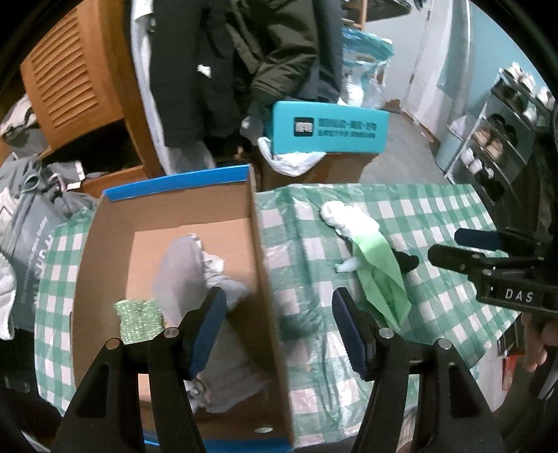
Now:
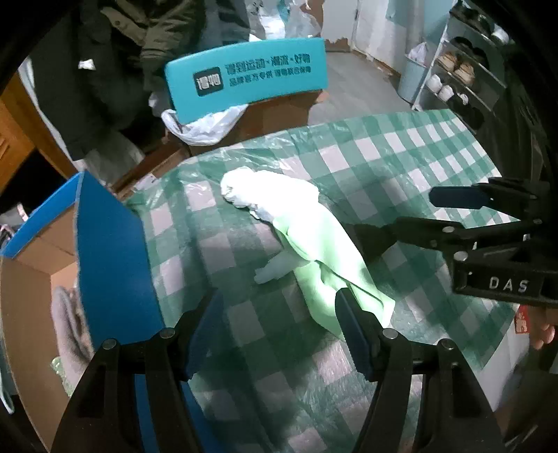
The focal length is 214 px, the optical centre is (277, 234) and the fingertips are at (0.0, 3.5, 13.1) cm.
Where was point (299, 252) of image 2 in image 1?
[366, 258]
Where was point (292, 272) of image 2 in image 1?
[355, 271]
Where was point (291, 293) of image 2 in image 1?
[353, 283]
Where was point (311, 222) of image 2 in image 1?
[374, 243]
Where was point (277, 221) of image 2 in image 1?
[354, 238]
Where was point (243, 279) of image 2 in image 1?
[328, 268]
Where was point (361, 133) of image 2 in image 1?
[405, 196]
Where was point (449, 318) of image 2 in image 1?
[445, 327]
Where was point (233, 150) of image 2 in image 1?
[327, 188]
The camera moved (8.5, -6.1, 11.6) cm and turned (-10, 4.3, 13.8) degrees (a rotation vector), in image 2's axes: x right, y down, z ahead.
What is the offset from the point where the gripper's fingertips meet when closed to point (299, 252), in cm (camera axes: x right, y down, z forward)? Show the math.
Match in image 1: (366, 258)
Lens distortion: small
Corrected for the turn = (366, 258) rotated by (10, -4.3, -13.8) degrees = (347, 201)
Shift in y = 201 − 252 = -51 px
Pixels from centre = 201 − 234 = -33 px
Depth = (focal length × move down − pixels from centre × move ahead) ÷ shift = (214 × (-6.1) − (-33) × 11.6) ÷ (-51) = (-1305.4 − (-382.8)) ÷ (-51) = -922.6 ÷ (-51) = 18.1 cm
Right of the camera = (x − centre x) × depth ÷ focal length = (299 − 277) × 18.1 ÷ 214 = 1.9 cm
Down from the camera = (y − centre y) × depth ÷ focal length = (252 − 234) × 18.1 ÷ 214 = 1.5 cm
Offset = (right, down, depth) − fingertips = (1.9, 1.5, 18.1) − (0.0, 3.5, 13.1) = (1.9, -2.0, 5.0) cm
Would the fingertips close on that exact spot? no
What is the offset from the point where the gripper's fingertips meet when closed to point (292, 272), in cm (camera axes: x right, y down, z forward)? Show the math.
Match in image 1: (355, 271)
Lens distortion: small
Corrected for the turn = (355, 271) rotated by (10, -4.3, -13.8) degrees = (339, 216)
Shift in y = 216 − 272 = -56 px
Pixels from centre = 216 − 234 = -18 px
Depth = (focal length × move down − pixels from centre × move ahead) ÷ shift = (214 × (-6.1) − (-18) × 11.6) ÷ (-56) = (-1305.4 − (-208.8)) ÷ (-56) = -1096.6 ÷ (-56) = 19.6 cm
Right of the camera = (x − centre x) × depth ÷ focal length = (292 − 277) × 19.6 ÷ 214 = 1.4 cm
Down from the camera = (y − centre y) × depth ÷ focal length = (272 − 234) × 19.6 ÷ 214 = 3.5 cm
Offset = (right, down, depth) − fingertips = (1.4, 3.5, 19.6) − (0.0, 3.5, 13.1) = (1.4, 0.0, 6.5) cm
Would the fingertips close on that exact spot? no
